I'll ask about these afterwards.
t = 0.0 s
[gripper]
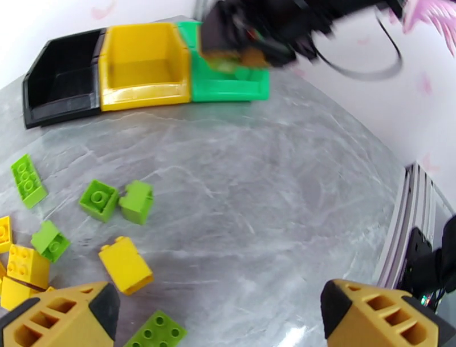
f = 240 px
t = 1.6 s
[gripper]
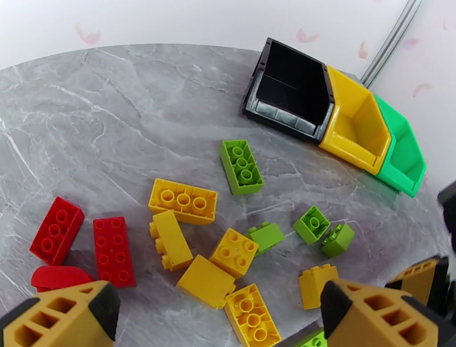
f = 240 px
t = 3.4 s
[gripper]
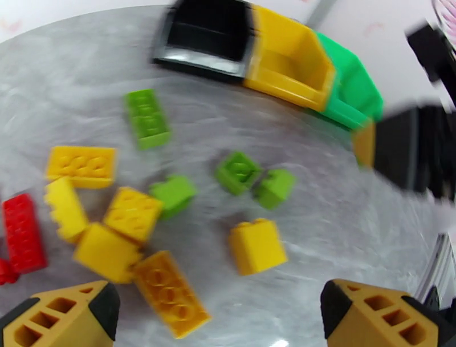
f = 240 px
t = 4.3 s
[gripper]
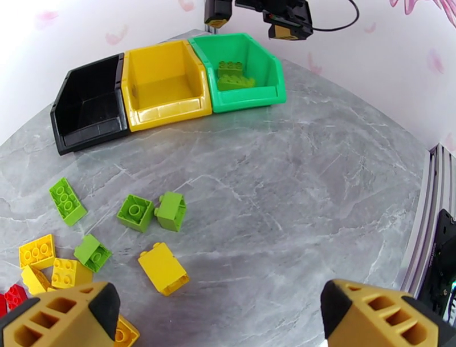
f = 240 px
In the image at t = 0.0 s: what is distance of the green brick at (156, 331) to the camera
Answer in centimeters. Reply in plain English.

Estimated at 16.0cm.

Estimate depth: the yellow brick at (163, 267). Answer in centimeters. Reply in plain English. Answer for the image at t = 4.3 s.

Close to 20.4cm.

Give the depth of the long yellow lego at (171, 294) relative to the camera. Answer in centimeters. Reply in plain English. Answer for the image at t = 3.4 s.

Around 16.1cm.

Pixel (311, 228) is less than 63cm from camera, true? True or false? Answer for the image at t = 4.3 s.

true

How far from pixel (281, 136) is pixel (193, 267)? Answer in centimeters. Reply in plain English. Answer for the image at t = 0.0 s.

Approximately 22.4cm.

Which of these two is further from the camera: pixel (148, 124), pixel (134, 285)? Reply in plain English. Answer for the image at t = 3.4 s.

Probably pixel (148, 124).

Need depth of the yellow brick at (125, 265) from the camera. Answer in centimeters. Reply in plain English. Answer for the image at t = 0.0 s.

Somewhere near 17.6cm.

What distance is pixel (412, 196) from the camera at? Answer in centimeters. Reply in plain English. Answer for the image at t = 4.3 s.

Pixel (412, 196) sits about 27.9cm away.

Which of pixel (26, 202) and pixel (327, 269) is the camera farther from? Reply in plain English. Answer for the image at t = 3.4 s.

Pixel (327, 269), by depth.

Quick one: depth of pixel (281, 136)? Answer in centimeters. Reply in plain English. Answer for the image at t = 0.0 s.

I'd estimate 34.3cm.

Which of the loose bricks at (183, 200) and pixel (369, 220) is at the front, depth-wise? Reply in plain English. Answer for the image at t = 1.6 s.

The loose bricks at (183, 200) is closer to the camera.

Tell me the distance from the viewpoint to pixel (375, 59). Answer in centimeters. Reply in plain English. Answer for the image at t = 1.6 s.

55.6cm from the camera.

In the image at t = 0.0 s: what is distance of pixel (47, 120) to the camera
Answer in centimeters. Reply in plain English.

Roughly 24.3cm.

